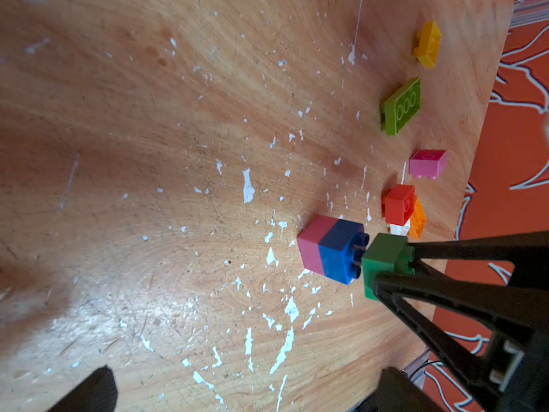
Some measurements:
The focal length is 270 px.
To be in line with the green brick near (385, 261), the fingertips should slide 8.8 centimetres right.
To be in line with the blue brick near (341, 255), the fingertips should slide 6.5 centimetres right.
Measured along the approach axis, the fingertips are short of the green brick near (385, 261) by 8.0 centimetres.
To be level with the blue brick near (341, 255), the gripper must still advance 9.4 centimetres.
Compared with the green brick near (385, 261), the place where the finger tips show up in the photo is lower.
